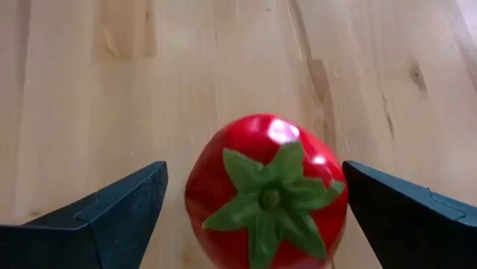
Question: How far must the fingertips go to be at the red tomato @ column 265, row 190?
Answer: The fingertips are 0.028 metres from the red tomato @ column 265, row 190.

